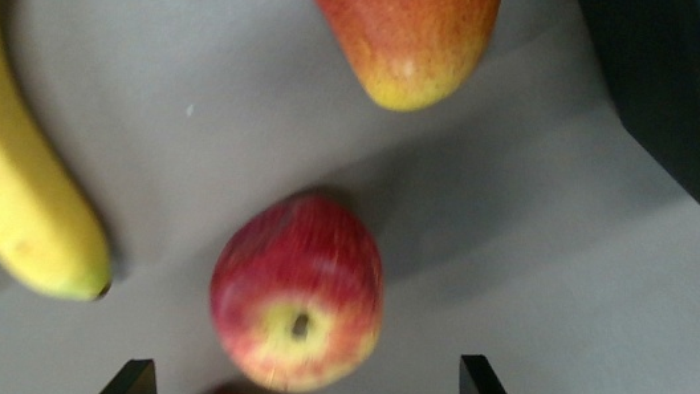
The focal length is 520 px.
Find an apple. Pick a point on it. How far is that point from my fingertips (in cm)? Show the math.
Where the fingertips would meet: at (311, 368), depth ~ 16.4 cm
Apple: at (297, 292), depth ~ 18.2 cm
Ahead = object depth - fingertip depth = 18.2 - 16.4 = 1.8 cm
Right of the fingertips ~ -0.6 cm
Down from the fingertips ~ -2.0 cm
Straight-line distance = sqrt(ahead**2 + right**2 + down**2) = sqrt(1.8**2 + (-0.6)**2 + (-2.0)**2) = 2.8 cm
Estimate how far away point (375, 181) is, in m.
0.230
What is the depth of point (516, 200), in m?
0.232
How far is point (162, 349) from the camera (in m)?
0.274
